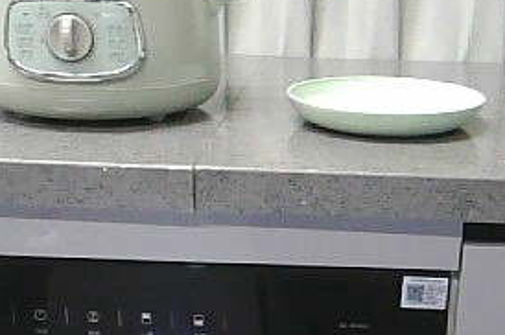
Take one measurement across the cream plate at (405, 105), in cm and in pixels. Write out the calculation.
Real span ≈ 17.9 cm
Edges: (293, 105), (481, 105)
Span in the image = 481 - 293 = 188 px
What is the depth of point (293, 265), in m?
0.797
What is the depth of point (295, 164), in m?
0.771
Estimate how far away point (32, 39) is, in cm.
81.3
